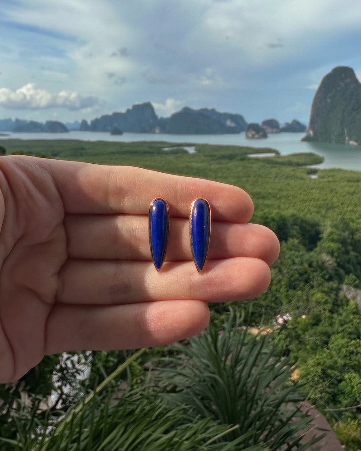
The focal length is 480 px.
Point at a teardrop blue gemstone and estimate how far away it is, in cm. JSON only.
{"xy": [159, 231], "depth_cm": 17.6}
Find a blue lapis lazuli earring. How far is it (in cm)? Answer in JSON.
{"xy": [200, 231], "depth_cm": 17.2}
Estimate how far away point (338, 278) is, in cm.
23.6
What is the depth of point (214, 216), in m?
0.179
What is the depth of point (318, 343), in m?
0.232
